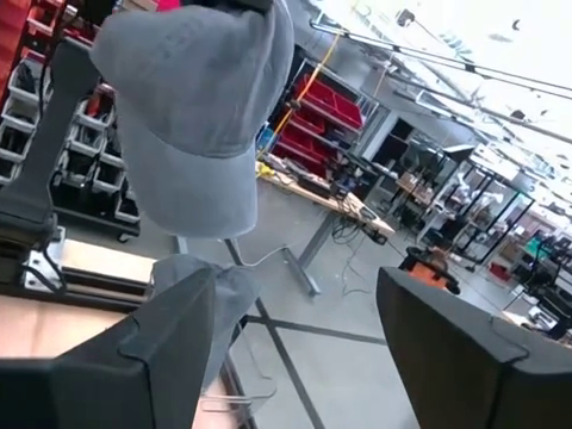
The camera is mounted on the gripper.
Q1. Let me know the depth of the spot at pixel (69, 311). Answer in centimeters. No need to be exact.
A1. Its depth is about 59 centimeters.

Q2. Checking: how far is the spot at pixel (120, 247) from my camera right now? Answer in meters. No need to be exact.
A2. The depth is 2.21 meters.

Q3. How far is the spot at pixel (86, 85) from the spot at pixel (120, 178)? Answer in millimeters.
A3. Somewhere around 1747 millimeters.

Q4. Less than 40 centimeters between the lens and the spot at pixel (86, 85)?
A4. No.

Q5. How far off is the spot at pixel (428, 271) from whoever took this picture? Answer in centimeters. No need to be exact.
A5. The depth is 426 centimeters.

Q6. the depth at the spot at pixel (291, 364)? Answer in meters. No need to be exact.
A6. Around 2.25 meters.

